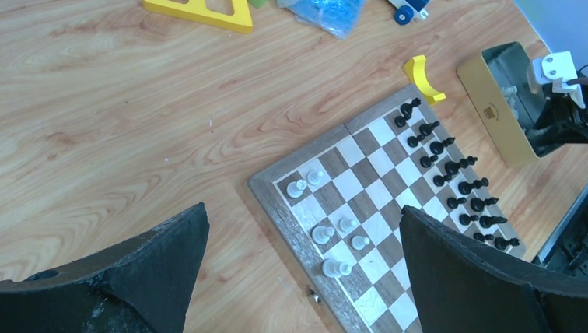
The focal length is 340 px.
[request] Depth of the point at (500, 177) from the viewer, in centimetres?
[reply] 51.5 cm
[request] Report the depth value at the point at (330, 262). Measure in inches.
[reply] 13.9 in
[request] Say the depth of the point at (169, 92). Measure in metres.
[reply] 0.386 m
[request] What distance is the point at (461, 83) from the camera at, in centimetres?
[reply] 54.6 cm
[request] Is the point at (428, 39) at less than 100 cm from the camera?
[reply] yes
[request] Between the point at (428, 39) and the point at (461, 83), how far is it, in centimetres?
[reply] 9.2 cm
